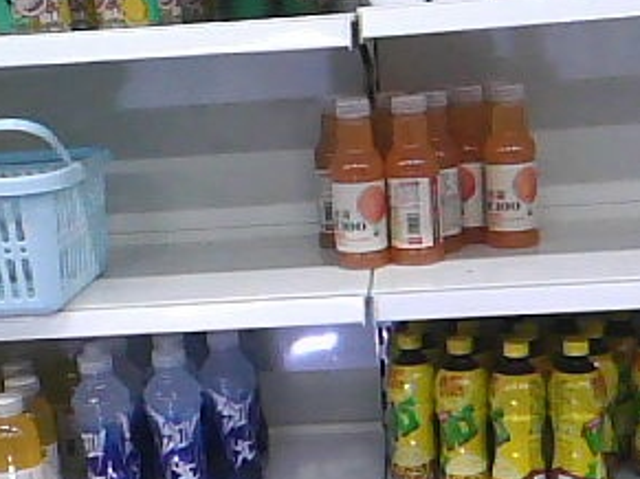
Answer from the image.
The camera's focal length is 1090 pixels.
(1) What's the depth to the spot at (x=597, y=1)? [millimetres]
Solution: Close to 1067mm.
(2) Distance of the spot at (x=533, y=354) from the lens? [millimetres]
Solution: Around 1254mm.
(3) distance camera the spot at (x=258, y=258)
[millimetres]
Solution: About 1378mm.
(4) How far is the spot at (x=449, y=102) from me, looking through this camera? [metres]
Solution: 1.340m from the camera.
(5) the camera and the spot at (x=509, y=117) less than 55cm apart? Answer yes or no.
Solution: No.
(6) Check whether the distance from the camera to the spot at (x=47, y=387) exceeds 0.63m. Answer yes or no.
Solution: Yes.
